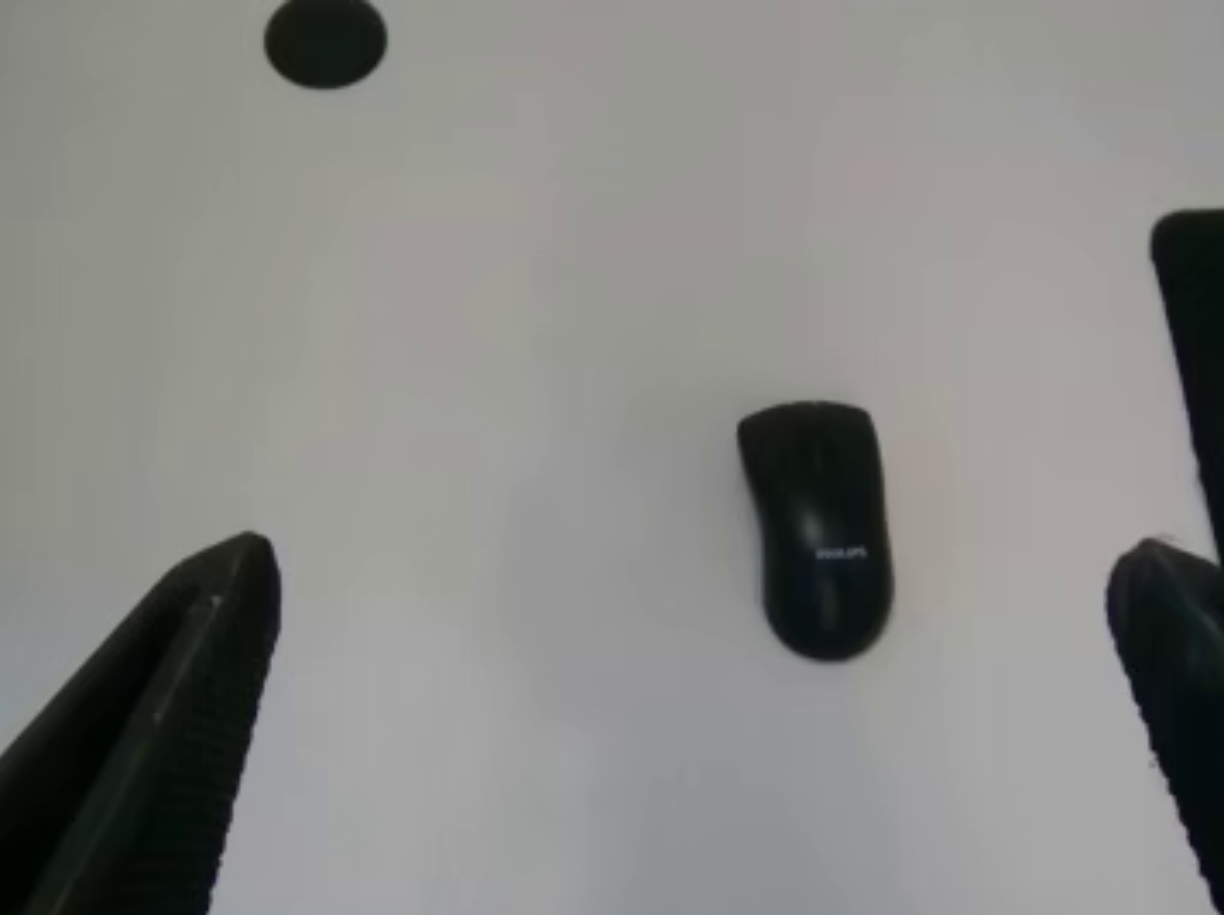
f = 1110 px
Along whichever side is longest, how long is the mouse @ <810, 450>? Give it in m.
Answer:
~0.110 m
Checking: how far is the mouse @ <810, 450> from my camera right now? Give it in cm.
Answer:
~46.1 cm
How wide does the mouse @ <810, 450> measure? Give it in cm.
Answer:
~5.0 cm
